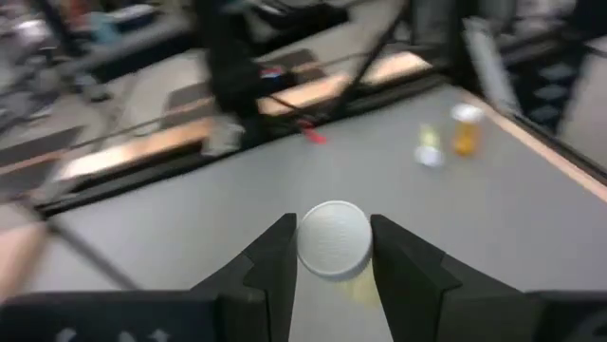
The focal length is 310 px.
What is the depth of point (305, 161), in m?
0.46
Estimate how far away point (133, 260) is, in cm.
39.5
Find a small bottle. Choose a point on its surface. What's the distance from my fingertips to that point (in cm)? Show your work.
Where the fingertips would meet: at (334, 227), depth ≈ 11.0 cm
Small bottle: at (467, 113), depth ≈ 36.8 cm
Ahead = object depth - fingertip depth = 36.8 - 11.0 = 25.8 cm
Right of the fingertips ≈ 18.4 cm
Down from the fingertips ≈ -9.2 cm
Total distance = sqrt(ahead^2 + right^2 + down^2) = sqrt(25.8^2 + 18.4^2 + (-9.2)^2) = 33.0 cm
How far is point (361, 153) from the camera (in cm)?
44.4
